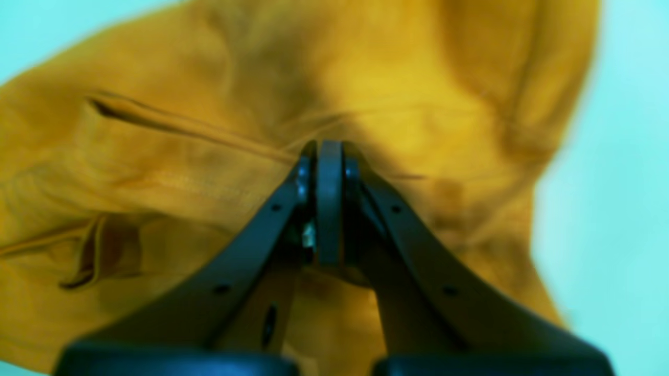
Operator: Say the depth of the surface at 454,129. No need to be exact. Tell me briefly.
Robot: Looks like 0.11 m.
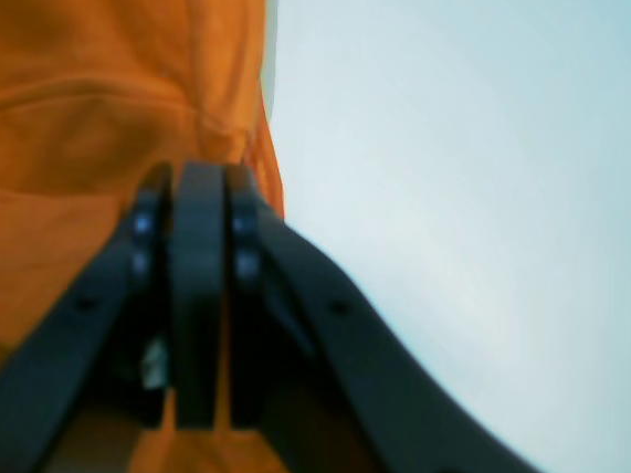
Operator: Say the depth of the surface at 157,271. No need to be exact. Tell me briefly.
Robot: Looks like 0.09 m.
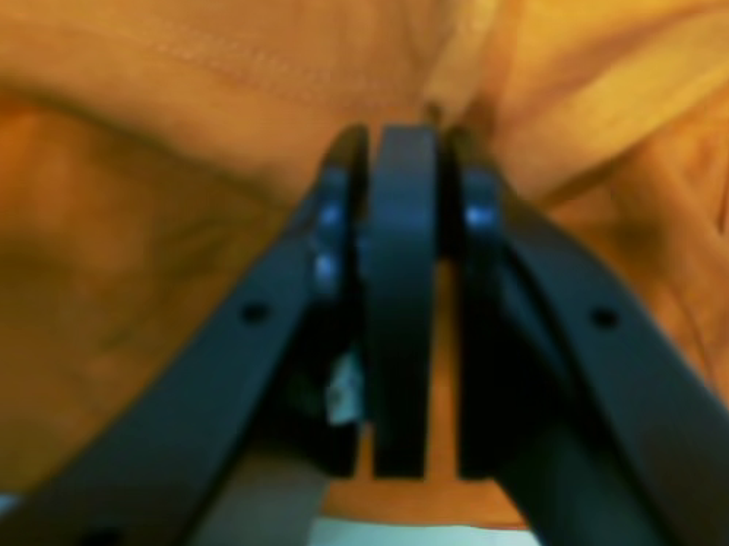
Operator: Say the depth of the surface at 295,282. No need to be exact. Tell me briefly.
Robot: Looks like 0.09 m.
